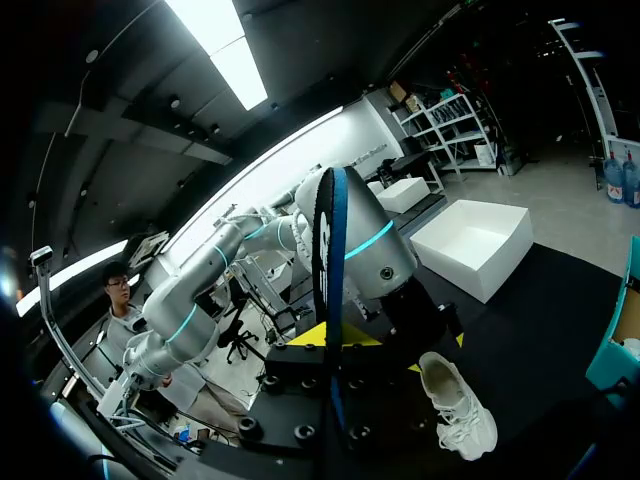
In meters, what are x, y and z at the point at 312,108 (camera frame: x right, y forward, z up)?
(-0.527, 4.116, 3.201)

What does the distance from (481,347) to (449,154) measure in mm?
4119

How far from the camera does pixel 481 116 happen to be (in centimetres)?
216.4

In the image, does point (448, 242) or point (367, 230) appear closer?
point (367, 230)

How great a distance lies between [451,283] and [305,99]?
503.5 centimetres

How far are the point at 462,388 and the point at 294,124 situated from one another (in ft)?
16.729

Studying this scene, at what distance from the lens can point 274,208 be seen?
1.481 meters

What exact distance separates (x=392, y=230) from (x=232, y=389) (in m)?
2.842

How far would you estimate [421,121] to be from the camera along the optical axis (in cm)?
393.7

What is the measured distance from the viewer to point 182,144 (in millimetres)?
2127

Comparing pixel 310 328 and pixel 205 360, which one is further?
pixel 205 360

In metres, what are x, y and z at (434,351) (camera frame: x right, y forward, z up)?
(0.270, 0.475, -0.287)

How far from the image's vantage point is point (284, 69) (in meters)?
2.591

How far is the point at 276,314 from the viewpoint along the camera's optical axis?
78.16 inches

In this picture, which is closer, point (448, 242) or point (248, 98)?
point (448, 242)

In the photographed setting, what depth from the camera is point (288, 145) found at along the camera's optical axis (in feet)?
14.320

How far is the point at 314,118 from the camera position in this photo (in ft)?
13.531

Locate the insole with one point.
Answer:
(330,259)

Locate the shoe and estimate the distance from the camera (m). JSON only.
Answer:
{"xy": [458, 400], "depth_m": 0.260}
